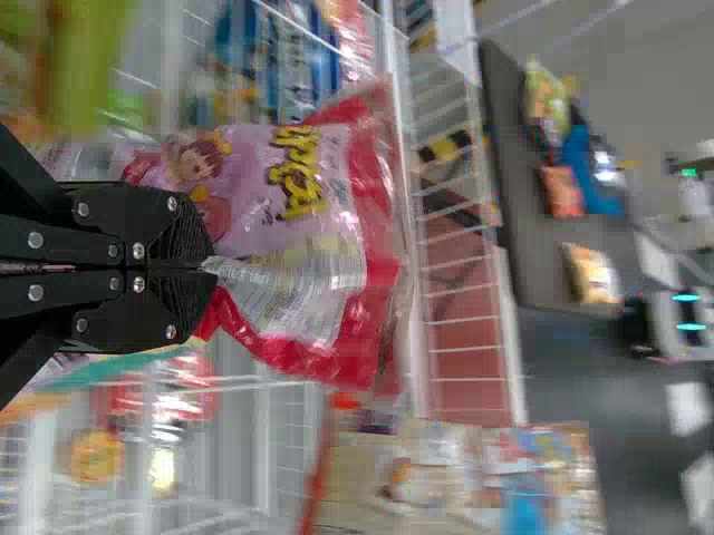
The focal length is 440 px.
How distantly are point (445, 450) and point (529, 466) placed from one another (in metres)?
0.055

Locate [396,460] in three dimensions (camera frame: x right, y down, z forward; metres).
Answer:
(0.022, 0.128, 0.285)

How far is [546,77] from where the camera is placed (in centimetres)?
139.0

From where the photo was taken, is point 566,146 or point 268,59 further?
point 566,146

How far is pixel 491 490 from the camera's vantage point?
0.273 m

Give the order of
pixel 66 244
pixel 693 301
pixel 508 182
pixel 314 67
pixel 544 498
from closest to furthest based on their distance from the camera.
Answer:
pixel 66 244
pixel 544 498
pixel 314 67
pixel 508 182
pixel 693 301

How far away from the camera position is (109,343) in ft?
0.408

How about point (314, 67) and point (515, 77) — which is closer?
point (314, 67)

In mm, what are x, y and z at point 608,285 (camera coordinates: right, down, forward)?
(758, 65, 1343)

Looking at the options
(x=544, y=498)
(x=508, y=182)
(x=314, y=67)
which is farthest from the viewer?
(x=508, y=182)

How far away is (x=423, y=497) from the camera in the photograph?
269mm

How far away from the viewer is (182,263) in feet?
0.505

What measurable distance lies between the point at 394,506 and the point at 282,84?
40.6cm

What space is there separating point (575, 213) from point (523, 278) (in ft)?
1.340

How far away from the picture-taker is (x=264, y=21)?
1.570ft

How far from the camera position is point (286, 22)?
0.470m

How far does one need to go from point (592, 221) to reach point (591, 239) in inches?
3.22

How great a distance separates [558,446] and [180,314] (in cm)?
26.8

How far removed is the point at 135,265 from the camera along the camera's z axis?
0.430ft

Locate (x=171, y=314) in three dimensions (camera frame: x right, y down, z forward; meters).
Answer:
(-0.065, 0.017, 0.150)

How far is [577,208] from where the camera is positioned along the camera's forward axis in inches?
53.09

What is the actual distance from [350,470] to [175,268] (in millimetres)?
202
